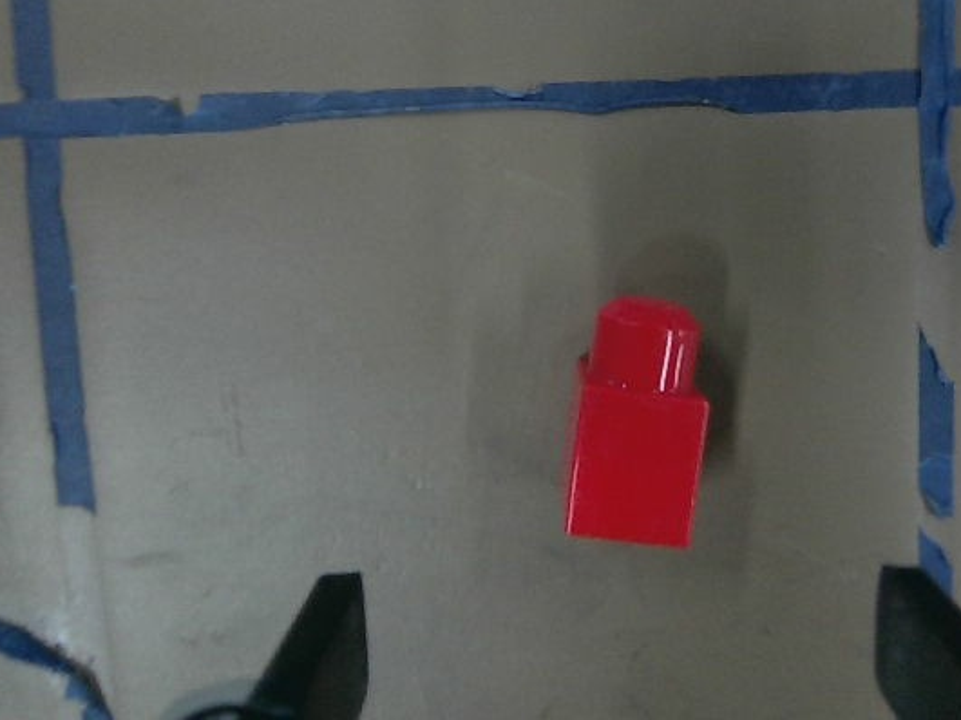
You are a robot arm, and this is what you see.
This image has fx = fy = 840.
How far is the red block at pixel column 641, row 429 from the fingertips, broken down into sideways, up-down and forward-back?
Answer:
0.9 cm to the right / 1.9 cm up / 4.3 cm forward
